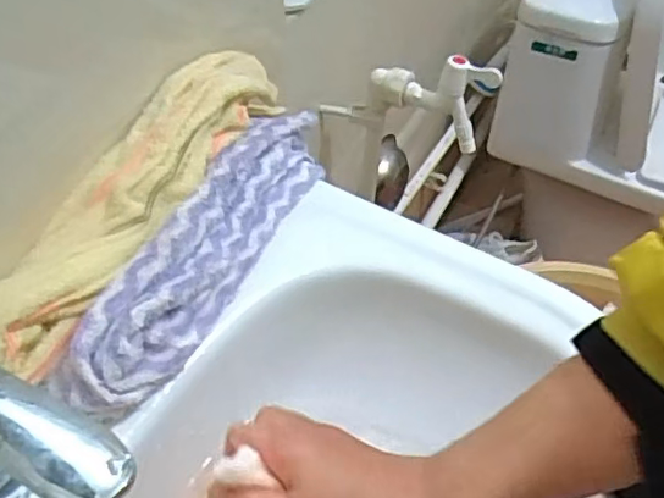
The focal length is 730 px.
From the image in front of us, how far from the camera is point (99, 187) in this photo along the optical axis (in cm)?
48.6

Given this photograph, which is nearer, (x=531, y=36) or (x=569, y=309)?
(x=569, y=309)

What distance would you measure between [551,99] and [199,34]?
2.126ft

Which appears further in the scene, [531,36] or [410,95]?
[531,36]

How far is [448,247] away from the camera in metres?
0.527

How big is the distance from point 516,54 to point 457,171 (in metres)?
0.284

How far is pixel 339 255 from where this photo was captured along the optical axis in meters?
0.517

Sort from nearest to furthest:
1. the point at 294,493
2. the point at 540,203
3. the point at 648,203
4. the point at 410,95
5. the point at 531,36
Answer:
1. the point at 294,493
2. the point at 410,95
3. the point at 531,36
4. the point at 648,203
5. the point at 540,203

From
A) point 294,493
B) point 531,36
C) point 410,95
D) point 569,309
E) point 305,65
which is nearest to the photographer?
point 294,493

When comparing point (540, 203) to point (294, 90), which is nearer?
point (294, 90)

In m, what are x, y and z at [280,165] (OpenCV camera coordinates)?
(-0.037, -0.061, 0.529)

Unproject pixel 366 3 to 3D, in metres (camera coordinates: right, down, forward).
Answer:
(0.063, -0.441, 1.299)

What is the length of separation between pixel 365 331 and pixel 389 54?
3.429ft

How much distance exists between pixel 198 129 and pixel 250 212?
2.59 inches

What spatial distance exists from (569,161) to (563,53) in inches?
8.30

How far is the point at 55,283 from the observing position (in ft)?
1.372

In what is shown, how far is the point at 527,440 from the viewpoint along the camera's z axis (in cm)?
31.7

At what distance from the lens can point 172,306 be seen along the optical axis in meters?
0.438

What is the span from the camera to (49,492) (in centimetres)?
28.0

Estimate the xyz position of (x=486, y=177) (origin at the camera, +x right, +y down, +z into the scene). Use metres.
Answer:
(0.355, -0.164, 1.651)

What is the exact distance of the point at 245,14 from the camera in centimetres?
133.5

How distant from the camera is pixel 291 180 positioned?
53.5 centimetres

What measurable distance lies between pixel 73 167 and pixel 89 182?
1.4cm
